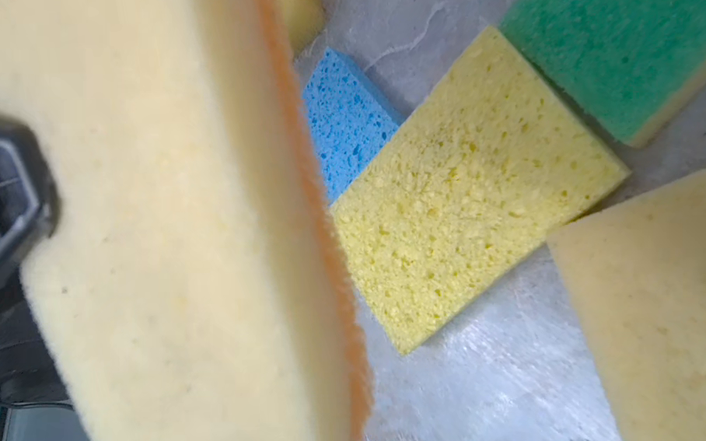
camera range to pixel (294, 420): 81 mm
true distance pixel (643, 361) to pixel (425, 235): 93 mm
range to pixel (47, 12): 77 mm
shallower of pixel (456, 187) and pixel (643, 361): pixel (643, 361)
